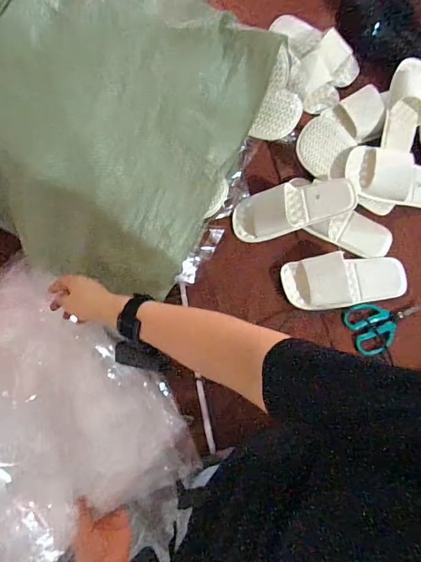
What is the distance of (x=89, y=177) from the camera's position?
1.899 feet

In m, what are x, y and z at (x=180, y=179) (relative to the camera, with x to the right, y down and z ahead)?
(-0.048, -0.164, 0.619)

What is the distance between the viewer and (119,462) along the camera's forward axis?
1.943 ft

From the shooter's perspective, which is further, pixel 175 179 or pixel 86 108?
pixel 175 179

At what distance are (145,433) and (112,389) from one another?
86 millimetres

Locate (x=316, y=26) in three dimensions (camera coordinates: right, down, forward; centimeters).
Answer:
(24.6, -59.1, 89.3)

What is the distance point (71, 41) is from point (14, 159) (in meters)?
0.183

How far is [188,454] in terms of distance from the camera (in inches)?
24.63

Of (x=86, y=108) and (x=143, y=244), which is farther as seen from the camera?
(x=143, y=244)

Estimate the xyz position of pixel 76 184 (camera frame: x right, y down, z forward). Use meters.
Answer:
(-0.203, -0.146, 0.580)

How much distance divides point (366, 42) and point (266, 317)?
0.712 meters

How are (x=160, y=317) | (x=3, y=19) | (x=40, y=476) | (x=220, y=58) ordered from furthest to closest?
(x=220, y=58) → (x=40, y=476) → (x=3, y=19) → (x=160, y=317)

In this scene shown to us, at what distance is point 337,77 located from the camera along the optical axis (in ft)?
2.805

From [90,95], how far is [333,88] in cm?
56.6

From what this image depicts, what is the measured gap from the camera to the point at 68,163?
0.570 metres

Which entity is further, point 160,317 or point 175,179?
point 175,179

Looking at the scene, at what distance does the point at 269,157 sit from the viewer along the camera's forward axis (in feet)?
2.589

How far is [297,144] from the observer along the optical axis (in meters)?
0.761

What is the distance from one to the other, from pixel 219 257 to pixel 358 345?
11.94 inches

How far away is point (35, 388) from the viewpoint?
0.601 metres

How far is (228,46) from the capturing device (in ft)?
2.159

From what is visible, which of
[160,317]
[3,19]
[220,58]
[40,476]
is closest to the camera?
[160,317]

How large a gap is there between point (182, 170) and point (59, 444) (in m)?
0.469
